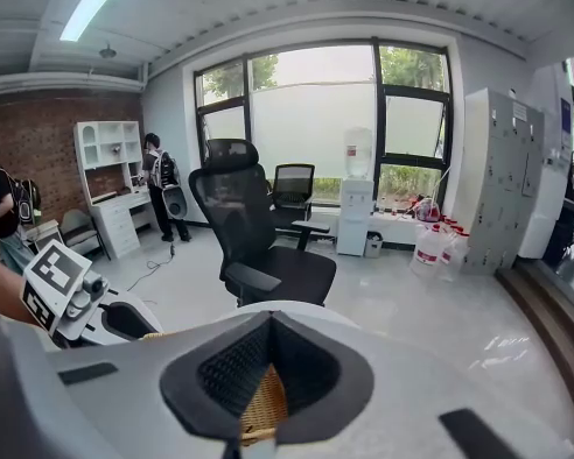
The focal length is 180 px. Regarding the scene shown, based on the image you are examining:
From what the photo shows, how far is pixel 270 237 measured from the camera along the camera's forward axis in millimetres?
1165

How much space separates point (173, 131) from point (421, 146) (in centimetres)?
362.2

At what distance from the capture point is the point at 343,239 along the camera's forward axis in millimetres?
1952

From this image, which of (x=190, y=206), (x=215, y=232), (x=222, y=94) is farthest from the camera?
(x=190, y=206)

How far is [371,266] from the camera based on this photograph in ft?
6.002

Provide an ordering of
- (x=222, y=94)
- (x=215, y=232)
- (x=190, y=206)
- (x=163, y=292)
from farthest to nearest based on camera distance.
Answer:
(x=190, y=206) → (x=222, y=94) → (x=163, y=292) → (x=215, y=232)

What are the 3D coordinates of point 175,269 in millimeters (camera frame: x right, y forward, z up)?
(-1250, 1743, -465)

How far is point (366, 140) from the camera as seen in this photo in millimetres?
1544

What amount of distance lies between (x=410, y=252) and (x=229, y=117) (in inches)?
124.86

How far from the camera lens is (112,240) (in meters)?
1.737

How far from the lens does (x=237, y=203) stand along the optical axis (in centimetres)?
91.7

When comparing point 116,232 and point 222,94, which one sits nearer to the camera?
point 116,232

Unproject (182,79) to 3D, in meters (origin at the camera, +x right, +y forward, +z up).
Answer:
(-1.545, 1.896, 2.291)

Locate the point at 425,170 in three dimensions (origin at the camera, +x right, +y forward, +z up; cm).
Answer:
(182.1, 194.2, 75.2)

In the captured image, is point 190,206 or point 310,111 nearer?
point 310,111

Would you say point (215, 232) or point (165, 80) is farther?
point (165, 80)

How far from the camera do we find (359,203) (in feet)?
5.693

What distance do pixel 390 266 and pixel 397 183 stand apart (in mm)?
1099

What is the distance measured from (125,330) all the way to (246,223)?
82.6cm

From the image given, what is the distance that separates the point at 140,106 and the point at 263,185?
336.0cm

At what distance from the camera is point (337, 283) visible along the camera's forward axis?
5.291 ft

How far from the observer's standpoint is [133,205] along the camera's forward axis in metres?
2.033

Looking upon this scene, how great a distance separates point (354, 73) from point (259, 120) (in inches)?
55.56
